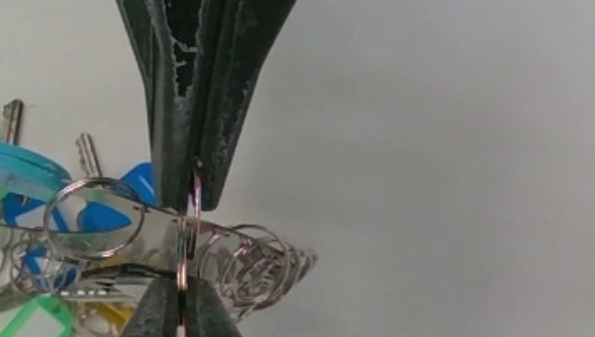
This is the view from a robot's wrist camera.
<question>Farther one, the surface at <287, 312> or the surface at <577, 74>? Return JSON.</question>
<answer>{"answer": "surface at <577, 74>"}</answer>
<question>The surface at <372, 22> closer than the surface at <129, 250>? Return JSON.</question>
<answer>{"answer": false}</answer>
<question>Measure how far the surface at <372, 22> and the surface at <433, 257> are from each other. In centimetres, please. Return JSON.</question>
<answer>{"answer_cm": 13}</answer>
